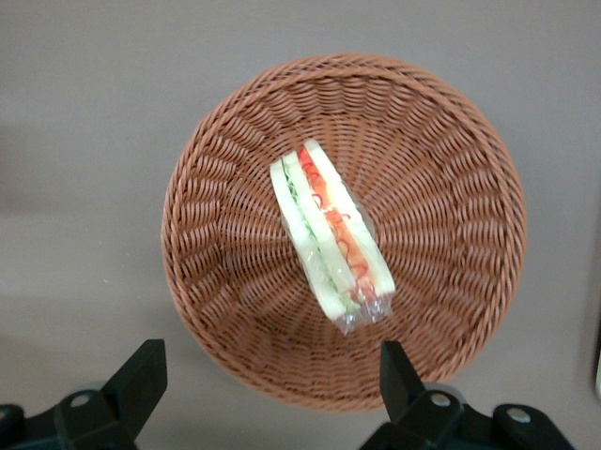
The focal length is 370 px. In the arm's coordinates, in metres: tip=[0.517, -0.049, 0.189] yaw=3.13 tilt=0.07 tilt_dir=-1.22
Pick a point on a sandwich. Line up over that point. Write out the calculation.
Sandwich: pixel (331, 235)
Spot straight below the gripper: (293, 268)
Offset right in the picture ≈ 0.030 m
Offset up in the picture ≈ 0.040 m
Picture right, in the arm's axes = (cos(yaw), sin(yaw)) = (cos(3.13), sin(3.13)) = (-1.000, 0.012)
Picture up, in the arm's axes = (-sin(yaw), cos(yaw)) = (-0.012, -1.000)
Move = offset right × picture right + offset up × picture up = 0.030 × (-1.000, 0.012) + 0.040 × (-0.012, -1.000) = (-0.030, -0.040) m
New position = tip + move = (0.517, -0.049) + (-0.030, -0.040) = (0.487, -0.089) m
Distance to move = √((-0.030)² + (-0.040)²) = 0.050 m
Lined up before the move (within 0.02 m)? 0.050 ≥ 0.02, so no
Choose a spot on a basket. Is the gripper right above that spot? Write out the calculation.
Basket: pixel (449, 178)
Spot straight below the gripper: (293, 268)
Offset right in the picture ≈ 0.139 m
Offset up in the picture ≈ 0.081 m
Picture right, in the arm's axes = (cos(yaw), sin(yaw)) = (cos(3.13), sin(3.13)) = (-1.000, 0.012)
Picture up, in the arm's axes = (-sin(yaw), cos(yaw)) = (-0.012, -1.000)
Move = offset right × picture right + offset up × picture up = 0.139 × (-1.000, 0.012) + 0.081 × (-0.012, -1.000) = (-0.140, -0.079) m
New position = tip + move = (0.517, -0.049) + (-0.140, -0.079) = (0.377, -0.128) m
Distance to move = √((-0.140)² + (-0.079)²) = 0.161 m
Lined up (within 0.02 m)? 0.161 ≥ 0.02, so no
